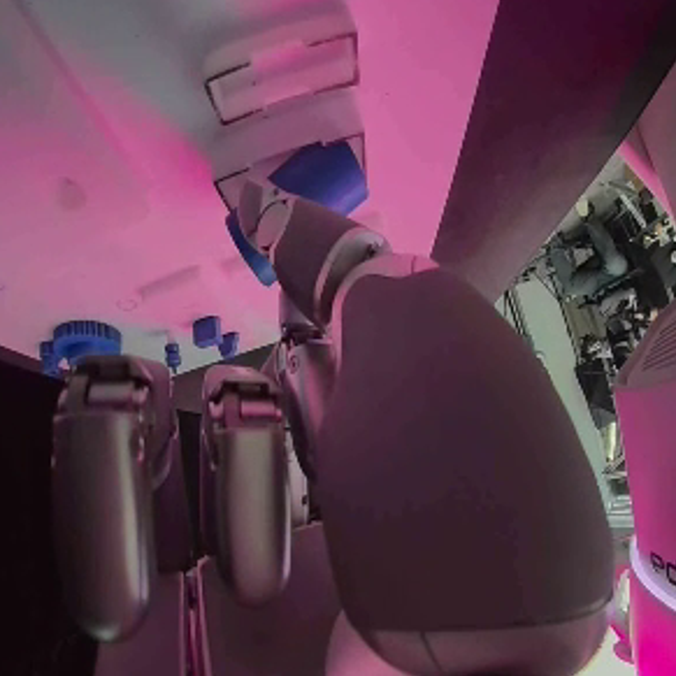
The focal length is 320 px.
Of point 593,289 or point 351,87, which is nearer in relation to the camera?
point 351,87

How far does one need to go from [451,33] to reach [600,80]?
0.394ft

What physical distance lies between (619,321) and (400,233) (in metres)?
2.728

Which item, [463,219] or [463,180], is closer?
[463,180]

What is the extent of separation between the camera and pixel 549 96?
0.138 meters

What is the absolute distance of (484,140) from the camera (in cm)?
16.4

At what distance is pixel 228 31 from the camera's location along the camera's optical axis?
8.7cm

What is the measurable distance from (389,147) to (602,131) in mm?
180

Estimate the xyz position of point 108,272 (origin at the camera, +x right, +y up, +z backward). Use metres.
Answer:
(-0.150, 0.033, -0.171)

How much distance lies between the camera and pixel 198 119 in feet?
0.371

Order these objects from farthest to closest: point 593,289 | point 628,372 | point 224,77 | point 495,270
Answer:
point 593,289 → point 495,270 → point 628,372 → point 224,77

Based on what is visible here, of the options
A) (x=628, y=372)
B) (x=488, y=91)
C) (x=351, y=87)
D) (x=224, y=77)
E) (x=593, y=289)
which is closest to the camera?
(x=224, y=77)

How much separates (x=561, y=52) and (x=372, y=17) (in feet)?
0.356

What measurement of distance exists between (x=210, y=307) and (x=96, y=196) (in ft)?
0.414

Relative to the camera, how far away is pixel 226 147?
0.414 ft

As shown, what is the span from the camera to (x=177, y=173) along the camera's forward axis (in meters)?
0.132

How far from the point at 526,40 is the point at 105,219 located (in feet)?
0.740

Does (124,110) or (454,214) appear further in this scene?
(454,214)

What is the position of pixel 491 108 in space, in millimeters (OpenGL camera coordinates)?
(84, 103, -142)

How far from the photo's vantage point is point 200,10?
77 mm

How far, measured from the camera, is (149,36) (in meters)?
0.078

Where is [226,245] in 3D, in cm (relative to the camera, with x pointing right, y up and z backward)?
(-7.1, 4.7, -18.8)

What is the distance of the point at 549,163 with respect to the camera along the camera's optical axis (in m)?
0.193
